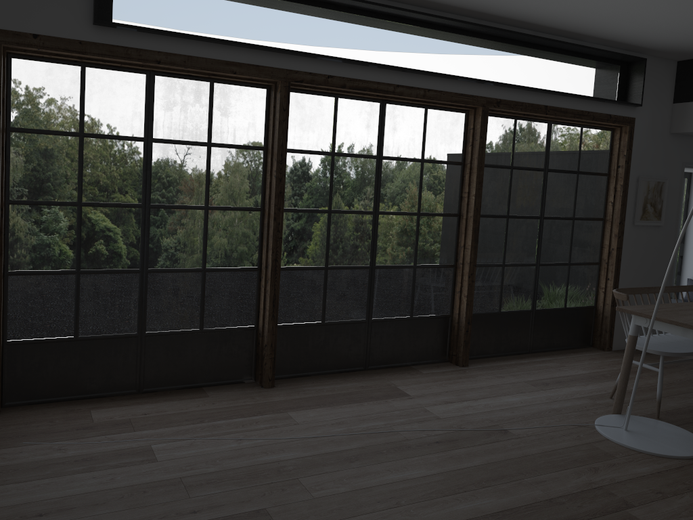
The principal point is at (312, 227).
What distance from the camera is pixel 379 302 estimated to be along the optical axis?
189 inches

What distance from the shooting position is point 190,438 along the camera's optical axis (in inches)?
134

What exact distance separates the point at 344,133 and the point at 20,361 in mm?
2687

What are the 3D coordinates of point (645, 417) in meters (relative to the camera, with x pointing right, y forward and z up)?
(2.31, 4.12, -1.30)

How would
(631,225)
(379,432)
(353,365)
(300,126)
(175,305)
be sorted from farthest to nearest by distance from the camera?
1. (631,225)
2. (353,365)
3. (300,126)
4. (175,305)
5. (379,432)

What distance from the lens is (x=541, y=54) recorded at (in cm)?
525

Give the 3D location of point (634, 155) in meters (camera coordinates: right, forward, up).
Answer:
(3.07, 5.70, 0.69)

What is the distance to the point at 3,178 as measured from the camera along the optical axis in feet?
11.5

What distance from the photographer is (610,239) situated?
578cm

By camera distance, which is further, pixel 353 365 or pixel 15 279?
pixel 353 365

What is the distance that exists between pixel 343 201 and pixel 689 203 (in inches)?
192

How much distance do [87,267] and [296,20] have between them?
2.21 m

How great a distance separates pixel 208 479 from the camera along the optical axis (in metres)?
2.96

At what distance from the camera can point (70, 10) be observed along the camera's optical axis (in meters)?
3.50

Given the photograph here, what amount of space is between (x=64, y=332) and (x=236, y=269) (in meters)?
1.19

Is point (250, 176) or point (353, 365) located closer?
point (250, 176)

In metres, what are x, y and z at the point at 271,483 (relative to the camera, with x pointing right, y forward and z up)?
(-0.20, 2.96, -1.26)

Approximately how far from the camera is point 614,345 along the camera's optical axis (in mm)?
5854

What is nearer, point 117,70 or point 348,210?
point 117,70

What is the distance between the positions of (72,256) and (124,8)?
1594 millimetres

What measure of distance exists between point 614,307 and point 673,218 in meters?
1.16

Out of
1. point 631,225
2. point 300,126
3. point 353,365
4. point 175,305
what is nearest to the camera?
point 175,305

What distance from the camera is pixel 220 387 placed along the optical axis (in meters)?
4.25
